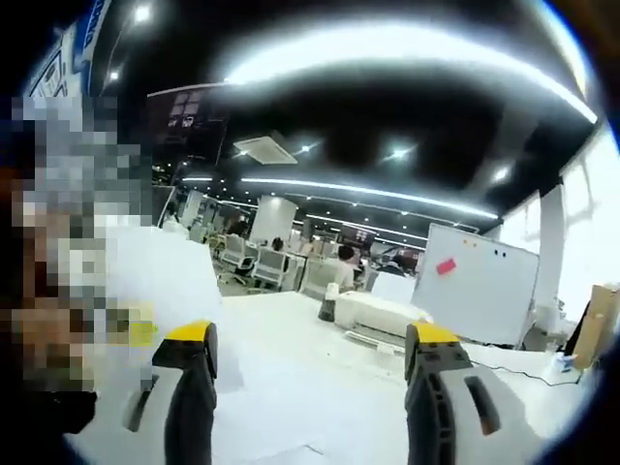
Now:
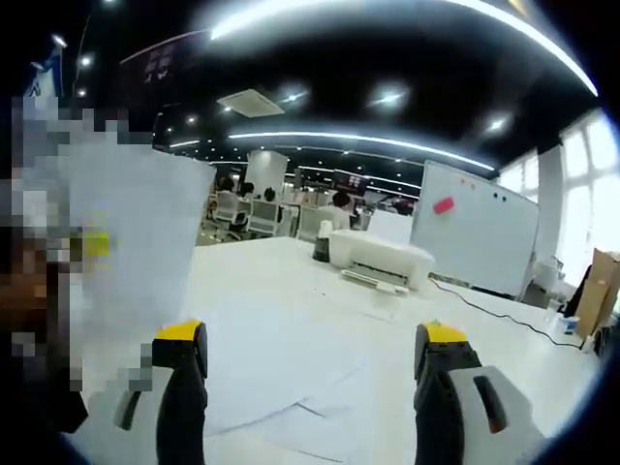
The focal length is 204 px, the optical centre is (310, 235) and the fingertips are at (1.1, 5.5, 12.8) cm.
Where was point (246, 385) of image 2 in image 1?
[258, 430]
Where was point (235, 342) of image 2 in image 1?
[249, 395]
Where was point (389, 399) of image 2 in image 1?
[385, 446]
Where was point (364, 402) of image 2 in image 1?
[359, 446]
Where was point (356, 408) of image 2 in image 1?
[354, 450]
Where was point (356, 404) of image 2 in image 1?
[354, 447]
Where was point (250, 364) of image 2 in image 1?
[262, 414]
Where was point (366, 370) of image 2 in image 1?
[364, 421]
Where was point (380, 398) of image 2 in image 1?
[373, 443]
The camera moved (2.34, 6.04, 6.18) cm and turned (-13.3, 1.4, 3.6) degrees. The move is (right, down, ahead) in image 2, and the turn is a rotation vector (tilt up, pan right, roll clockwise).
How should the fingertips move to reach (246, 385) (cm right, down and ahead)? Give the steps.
In image 1: (258, 430)
Lens distortion: too large to triangulate
Depth by eye ≈ 20.7 cm
Right of the camera ≈ -8.5 cm
Down from the camera ≈ 19.9 cm
Offset = (right, down, depth) − fingertips = (-8.5, 19.9, 20.7) − (1.1, 5.5, 12.8) = (-9.6, 14.4, 7.9) cm
Between the fingers? no
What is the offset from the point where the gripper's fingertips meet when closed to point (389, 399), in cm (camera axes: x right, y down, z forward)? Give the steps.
In image 1: (385, 446)
Lens distortion: too large to triangulate
Depth by eye ≈ 20.7 cm
Right of the camera ≈ 11.5 cm
Down from the camera ≈ 23.8 cm
Offset = (right, down, depth) − fingertips = (11.5, 23.8, 20.7) − (1.1, 5.5, 12.8) = (10.4, 18.3, 7.9) cm
Between the fingers? no
